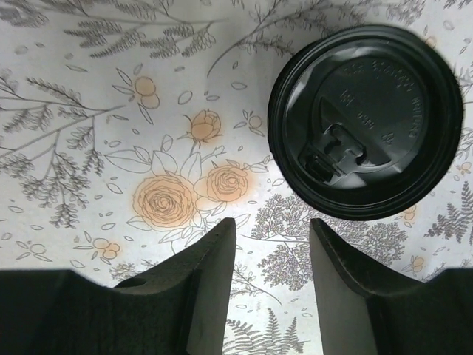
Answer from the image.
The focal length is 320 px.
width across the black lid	0.095 m.
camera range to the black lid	0.157 m.
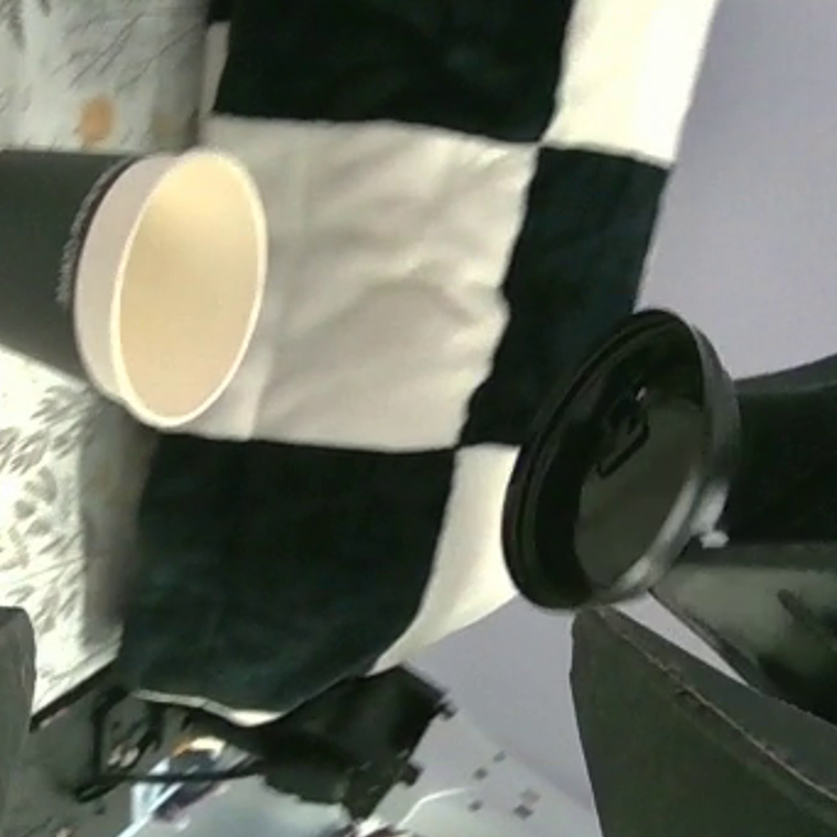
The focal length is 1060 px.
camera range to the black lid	0.289 m.
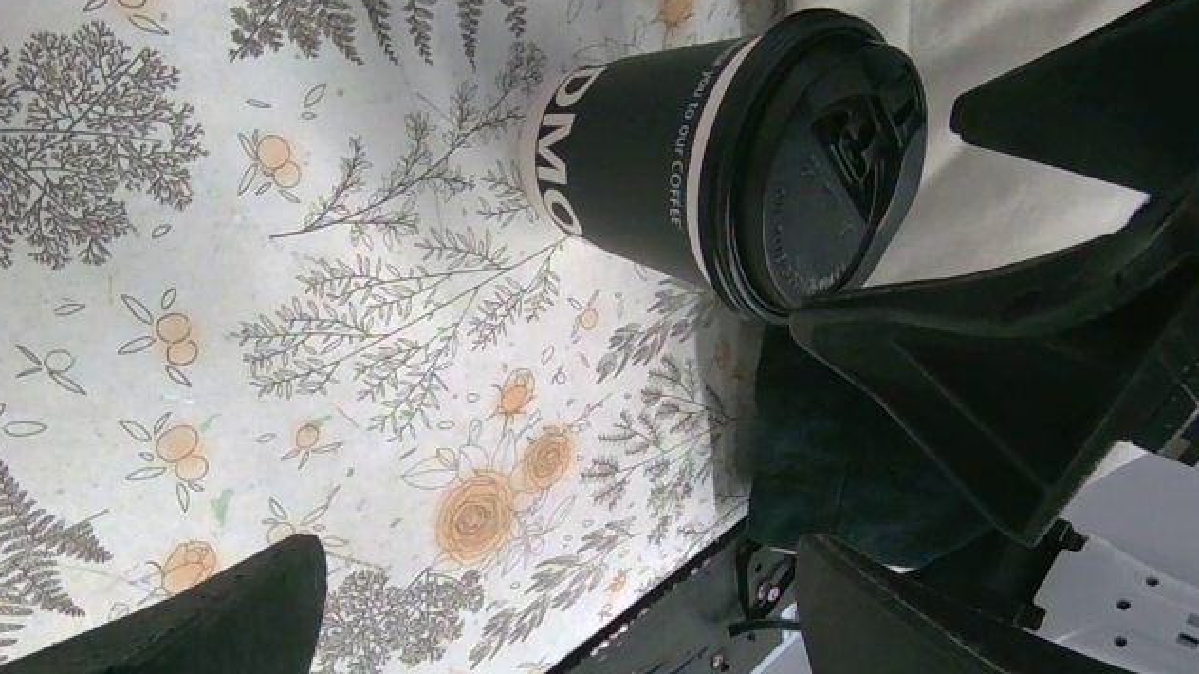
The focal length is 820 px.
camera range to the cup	0.219 m.
